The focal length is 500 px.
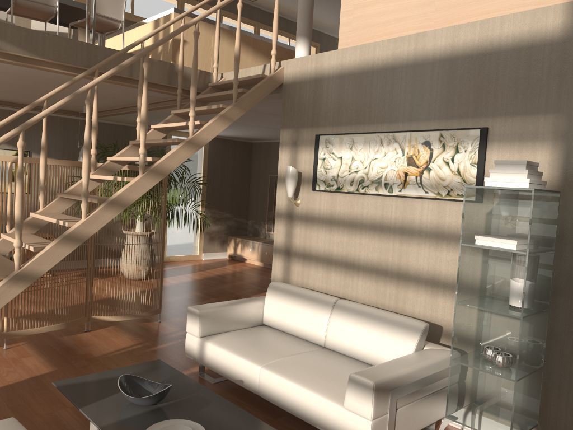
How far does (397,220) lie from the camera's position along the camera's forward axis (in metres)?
3.72

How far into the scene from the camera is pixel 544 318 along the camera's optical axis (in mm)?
2647

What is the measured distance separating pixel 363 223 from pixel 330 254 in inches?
17.4

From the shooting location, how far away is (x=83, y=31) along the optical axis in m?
7.75

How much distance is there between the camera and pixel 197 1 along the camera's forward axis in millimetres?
9037

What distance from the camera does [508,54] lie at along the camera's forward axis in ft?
10.2

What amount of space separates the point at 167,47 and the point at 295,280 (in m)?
3.54

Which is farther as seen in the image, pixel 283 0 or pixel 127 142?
pixel 283 0

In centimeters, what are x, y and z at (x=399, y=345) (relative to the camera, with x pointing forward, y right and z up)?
(313, 71, -82)

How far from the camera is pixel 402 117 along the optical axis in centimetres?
369

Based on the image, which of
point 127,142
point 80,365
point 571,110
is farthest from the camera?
point 127,142

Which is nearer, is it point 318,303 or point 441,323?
point 441,323

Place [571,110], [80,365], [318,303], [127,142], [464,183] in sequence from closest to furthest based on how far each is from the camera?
[571,110] → [464,183] → [318,303] → [80,365] → [127,142]

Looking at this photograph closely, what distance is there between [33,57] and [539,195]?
3.96m

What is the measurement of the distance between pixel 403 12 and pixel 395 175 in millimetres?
1326

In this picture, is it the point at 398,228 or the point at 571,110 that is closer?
the point at 571,110

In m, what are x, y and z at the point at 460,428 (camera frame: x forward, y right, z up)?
(3.29, 1.16, -1.41)

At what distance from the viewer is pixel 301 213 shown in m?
4.46

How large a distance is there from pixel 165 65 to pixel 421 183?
2.90m

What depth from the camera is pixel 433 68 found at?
11.5ft

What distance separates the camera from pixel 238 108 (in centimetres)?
432

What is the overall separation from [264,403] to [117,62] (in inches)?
130

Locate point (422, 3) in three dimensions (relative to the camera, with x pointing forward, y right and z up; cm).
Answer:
(379, 104, 161)
